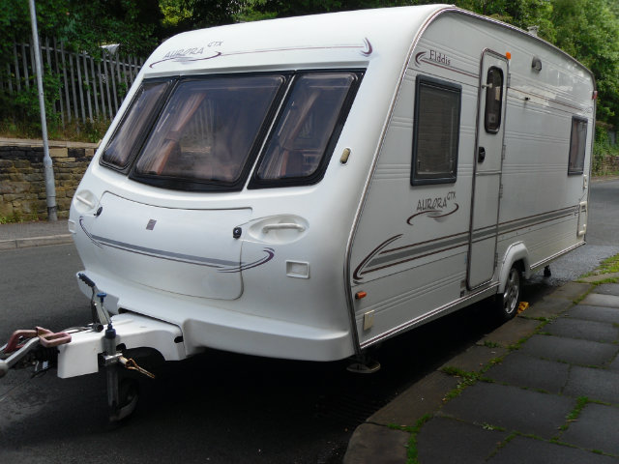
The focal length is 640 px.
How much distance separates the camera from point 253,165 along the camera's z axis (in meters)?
3.95

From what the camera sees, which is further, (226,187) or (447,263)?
(447,263)

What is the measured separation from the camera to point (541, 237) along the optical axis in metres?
6.80

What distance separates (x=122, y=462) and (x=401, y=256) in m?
2.08

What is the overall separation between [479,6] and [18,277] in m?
17.0

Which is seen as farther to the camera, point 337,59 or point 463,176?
point 463,176

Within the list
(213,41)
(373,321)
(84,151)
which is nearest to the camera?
(373,321)

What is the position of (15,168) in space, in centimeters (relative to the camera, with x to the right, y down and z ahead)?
(-552, -119, 1199)

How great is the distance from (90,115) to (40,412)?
1070cm

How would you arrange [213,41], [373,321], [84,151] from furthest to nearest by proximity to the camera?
[84,151] > [213,41] > [373,321]

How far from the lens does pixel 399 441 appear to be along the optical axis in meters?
3.56

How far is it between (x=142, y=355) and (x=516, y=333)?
332 centimetres

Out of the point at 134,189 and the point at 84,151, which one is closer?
the point at 134,189

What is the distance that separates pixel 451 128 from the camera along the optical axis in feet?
15.4

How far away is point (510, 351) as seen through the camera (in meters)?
5.07

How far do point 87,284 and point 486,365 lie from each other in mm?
2891

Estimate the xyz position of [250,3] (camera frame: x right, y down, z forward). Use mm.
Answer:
(-1504, -5784, 16125)

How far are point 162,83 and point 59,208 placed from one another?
8.88 m

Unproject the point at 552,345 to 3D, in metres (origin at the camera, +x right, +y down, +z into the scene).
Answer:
(2.01, 0.94, 5.26)

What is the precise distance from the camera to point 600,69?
115 feet

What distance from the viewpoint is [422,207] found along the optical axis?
14.3 ft

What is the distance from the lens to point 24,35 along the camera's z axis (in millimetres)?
12531

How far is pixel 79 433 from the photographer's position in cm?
383
